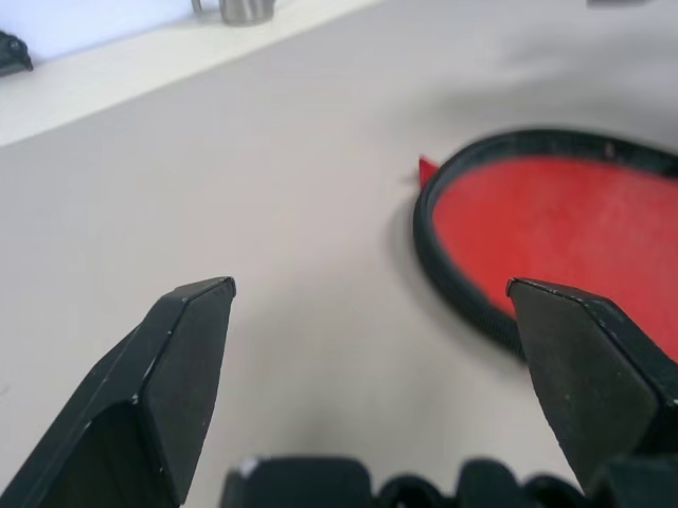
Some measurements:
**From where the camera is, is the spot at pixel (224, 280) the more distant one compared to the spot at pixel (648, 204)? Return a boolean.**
false

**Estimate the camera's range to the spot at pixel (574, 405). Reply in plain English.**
About 0.076 m from the camera.

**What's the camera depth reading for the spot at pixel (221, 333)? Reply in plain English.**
Roughly 0.093 m from the viewpoint.

